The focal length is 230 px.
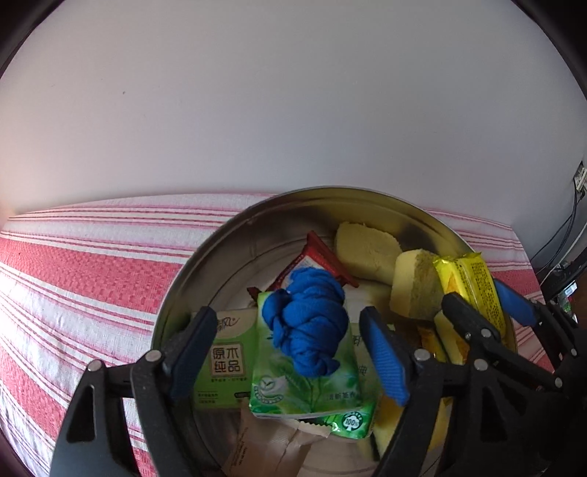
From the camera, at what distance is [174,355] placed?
6.9 centimetres

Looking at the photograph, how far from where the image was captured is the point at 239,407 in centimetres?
9.3

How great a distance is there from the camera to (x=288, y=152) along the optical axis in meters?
0.229

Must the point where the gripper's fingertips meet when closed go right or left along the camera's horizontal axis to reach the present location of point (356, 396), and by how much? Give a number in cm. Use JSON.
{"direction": "right", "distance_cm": 2.7}

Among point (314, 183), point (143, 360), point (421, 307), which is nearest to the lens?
point (143, 360)

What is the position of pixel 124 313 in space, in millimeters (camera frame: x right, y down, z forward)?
(-135, 52, 146)

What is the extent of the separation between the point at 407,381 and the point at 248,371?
0.258 ft

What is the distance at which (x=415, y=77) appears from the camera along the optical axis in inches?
5.98

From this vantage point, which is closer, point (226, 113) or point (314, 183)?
point (226, 113)

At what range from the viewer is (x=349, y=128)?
208 mm

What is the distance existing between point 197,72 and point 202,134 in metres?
0.068

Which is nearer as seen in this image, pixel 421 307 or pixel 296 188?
pixel 421 307

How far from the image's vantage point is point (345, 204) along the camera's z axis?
17.8 cm

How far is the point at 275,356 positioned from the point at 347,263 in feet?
0.330

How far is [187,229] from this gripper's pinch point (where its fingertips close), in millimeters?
134

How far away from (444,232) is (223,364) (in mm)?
201

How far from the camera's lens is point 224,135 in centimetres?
20.4

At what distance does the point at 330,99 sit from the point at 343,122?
0.030 m

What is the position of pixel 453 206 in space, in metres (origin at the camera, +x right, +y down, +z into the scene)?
(0.274, -0.073, 0.293)

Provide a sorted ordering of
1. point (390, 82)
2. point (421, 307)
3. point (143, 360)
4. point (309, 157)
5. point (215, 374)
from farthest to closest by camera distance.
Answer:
1. point (309, 157)
2. point (390, 82)
3. point (421, 307)
4. point (215, 374)
5. point (143, 360)

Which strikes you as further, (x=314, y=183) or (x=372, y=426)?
(x=314, y=183)

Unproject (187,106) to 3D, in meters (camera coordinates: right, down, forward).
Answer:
(-0.097, -0.139, 0.170)

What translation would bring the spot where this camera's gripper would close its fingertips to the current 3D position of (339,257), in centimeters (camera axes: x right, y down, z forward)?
(4.0, -2.9, 3.6)

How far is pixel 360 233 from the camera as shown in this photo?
0.179 meters

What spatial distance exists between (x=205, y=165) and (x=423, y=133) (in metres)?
0.260

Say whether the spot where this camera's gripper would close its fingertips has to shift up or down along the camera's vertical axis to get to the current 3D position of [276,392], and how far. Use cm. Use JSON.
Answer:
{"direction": "down", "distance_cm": 2.0}

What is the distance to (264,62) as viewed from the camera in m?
0.146
